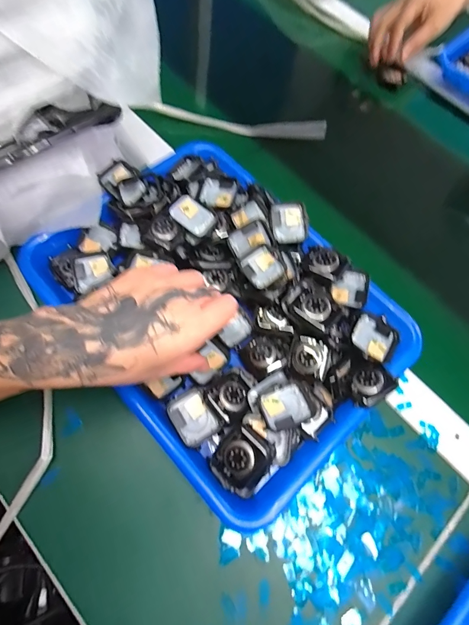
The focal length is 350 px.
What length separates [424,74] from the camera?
1.668 feet

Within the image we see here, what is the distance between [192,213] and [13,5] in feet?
0.617

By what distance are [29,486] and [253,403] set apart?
191 mm

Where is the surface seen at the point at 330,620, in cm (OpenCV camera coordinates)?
(7.4, 23.8, 27.1)

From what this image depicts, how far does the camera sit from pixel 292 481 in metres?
0.286

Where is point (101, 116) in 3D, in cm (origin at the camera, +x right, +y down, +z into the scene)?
(-11.0, -16.3, 29.1)

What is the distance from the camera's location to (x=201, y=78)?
2.885ft

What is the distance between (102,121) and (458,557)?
474 mm

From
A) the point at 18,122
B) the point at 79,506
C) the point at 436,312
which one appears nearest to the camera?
the point at 18,122

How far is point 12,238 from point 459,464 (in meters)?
0.472

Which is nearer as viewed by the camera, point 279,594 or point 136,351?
point 136,351

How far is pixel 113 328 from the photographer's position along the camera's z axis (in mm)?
235

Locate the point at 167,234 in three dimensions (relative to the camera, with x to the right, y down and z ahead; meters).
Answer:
(-0.064, -0.075, 0.336)

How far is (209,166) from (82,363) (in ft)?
0.837

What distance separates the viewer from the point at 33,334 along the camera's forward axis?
22.7cm

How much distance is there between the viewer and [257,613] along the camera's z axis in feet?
0.881

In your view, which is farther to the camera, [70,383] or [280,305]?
[280,305]

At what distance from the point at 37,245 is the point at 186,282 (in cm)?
16.9

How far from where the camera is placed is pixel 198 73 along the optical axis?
869 millimetres

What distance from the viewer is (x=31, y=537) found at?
0.280 metres

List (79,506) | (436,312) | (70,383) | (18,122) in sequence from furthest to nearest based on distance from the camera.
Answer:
1. (436,312)
2. (79,506)
3. (18,122)
4. (70,383)

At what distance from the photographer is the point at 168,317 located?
24.9 centimetres
